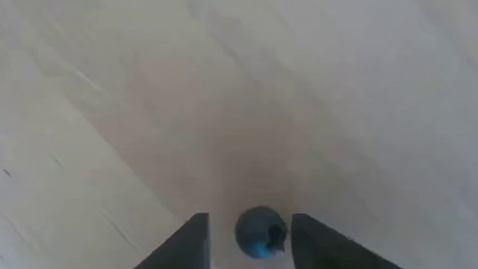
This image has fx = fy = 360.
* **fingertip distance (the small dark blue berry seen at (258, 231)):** 0.4 cm
